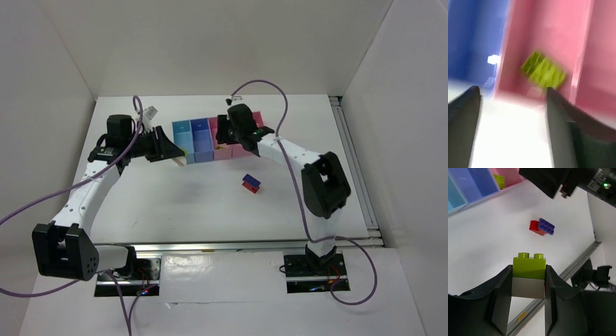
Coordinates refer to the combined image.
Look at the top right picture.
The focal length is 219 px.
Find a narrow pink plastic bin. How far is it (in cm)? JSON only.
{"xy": [555, 4], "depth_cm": 26.9}
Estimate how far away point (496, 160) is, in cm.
28.3
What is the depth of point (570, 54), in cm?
26.1
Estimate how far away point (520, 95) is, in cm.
24.3
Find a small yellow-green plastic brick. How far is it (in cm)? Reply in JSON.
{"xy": [542, 70], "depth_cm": 24.9}
